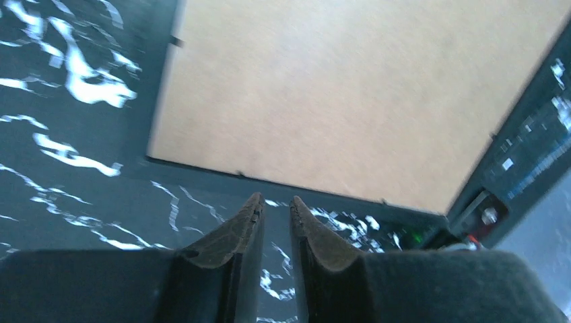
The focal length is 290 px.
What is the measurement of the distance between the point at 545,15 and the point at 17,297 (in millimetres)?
371

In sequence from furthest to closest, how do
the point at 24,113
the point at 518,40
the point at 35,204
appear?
the point at 518,40 → the point at 35,204 → the point at 24,113

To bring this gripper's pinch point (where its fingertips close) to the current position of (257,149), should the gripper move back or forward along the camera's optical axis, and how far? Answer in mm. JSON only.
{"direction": "forward", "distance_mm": 83}

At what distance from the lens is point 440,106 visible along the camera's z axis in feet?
0.86

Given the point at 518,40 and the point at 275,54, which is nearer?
the point at 275,54

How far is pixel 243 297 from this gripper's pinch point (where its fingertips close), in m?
0.07

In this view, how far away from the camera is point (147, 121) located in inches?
7.98

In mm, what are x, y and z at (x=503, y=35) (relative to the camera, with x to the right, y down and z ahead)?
(194, -112, 249)

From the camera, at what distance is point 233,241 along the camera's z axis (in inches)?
3.34

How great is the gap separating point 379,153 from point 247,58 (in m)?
0.15

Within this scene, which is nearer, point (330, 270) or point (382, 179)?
point (330, 270)

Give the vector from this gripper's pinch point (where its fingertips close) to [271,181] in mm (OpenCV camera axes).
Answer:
(-6, -3, 100)

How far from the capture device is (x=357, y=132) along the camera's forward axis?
251mm

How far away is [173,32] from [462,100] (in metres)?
0.25

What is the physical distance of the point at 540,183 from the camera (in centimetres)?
36.7

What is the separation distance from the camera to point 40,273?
32 millimetres

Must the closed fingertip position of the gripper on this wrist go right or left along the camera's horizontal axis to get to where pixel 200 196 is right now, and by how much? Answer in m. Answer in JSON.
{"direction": "left", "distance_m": 0.063}

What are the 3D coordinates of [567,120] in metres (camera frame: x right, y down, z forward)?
(0.329, -0.050, 0.330)

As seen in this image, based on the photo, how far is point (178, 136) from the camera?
21.3 centimetres

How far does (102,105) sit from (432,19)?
0.25 m

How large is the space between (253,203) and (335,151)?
0.474ft

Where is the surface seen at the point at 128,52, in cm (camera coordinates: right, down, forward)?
(-9.6, -7.1, 18.2)

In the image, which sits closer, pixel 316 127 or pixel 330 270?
pixel 330 270

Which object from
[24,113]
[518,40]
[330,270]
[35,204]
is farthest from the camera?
[518,40]

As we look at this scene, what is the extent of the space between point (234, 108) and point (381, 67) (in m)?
0.12

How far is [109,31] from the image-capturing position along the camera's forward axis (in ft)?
0.57

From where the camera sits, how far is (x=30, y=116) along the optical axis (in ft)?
0.60
